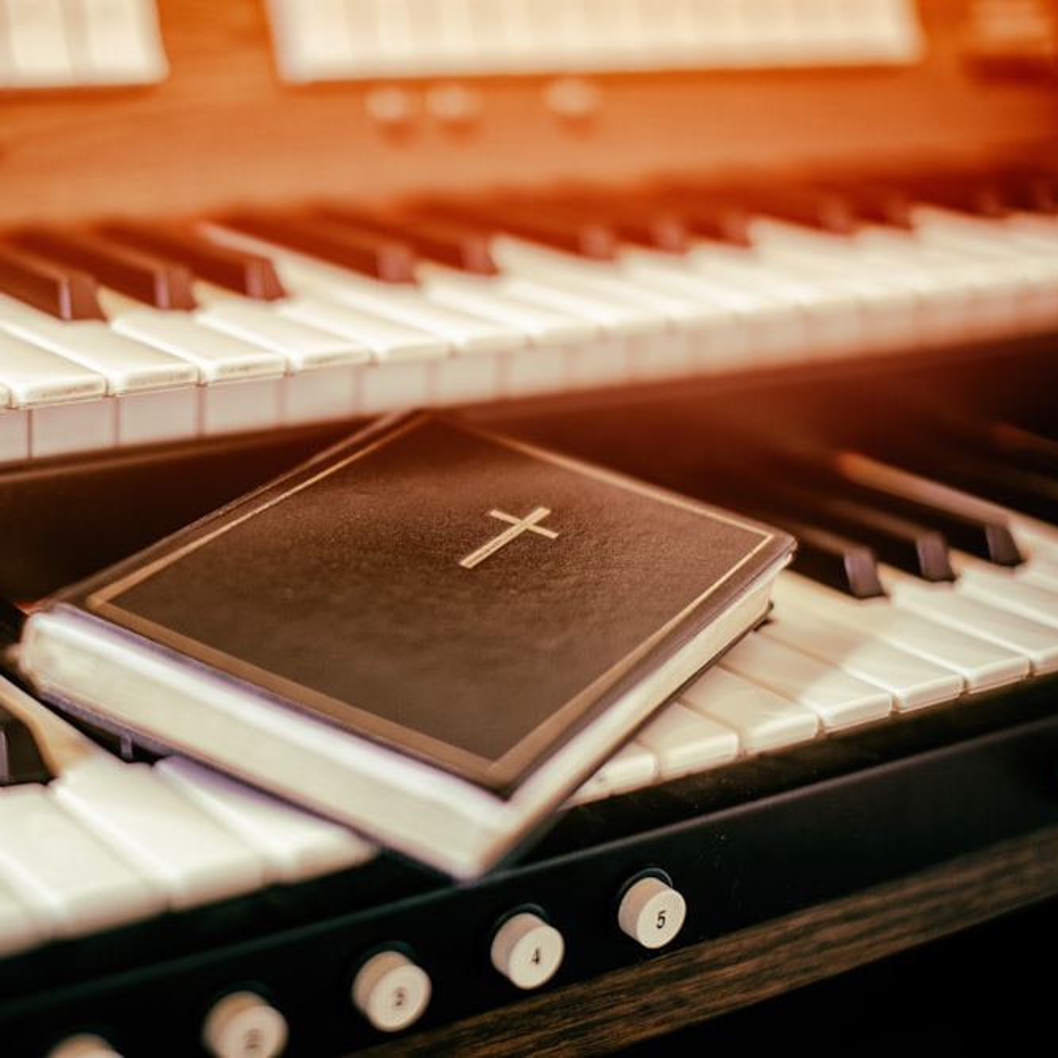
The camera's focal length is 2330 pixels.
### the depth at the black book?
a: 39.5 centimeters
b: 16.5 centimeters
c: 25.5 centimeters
a: 39.5 centimeters

